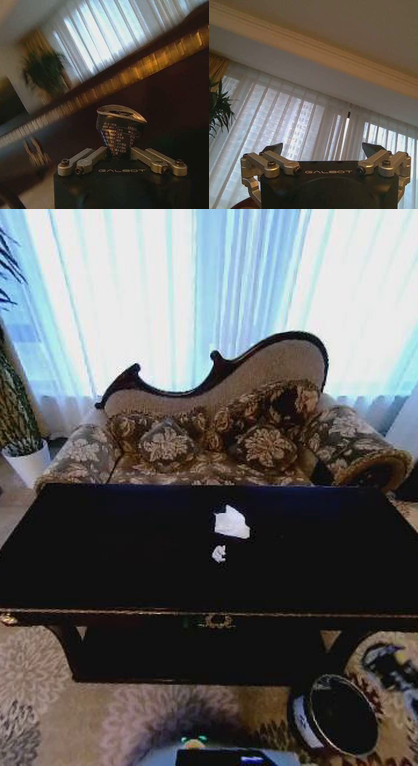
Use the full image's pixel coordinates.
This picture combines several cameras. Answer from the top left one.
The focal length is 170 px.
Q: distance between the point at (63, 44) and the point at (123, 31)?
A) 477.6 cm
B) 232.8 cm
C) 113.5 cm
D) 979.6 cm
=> C) 113.5 cm
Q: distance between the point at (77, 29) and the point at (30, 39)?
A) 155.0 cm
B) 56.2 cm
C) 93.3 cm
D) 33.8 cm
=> C) 93.3 cm
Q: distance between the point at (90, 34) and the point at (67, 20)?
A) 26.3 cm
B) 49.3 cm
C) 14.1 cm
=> B) 49.3 cm
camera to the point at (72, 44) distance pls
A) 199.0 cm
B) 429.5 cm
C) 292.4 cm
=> C) 292.4 cm
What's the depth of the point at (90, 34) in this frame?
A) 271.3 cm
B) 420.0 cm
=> A) 271.3 cm
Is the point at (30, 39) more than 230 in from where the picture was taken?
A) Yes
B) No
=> B) No
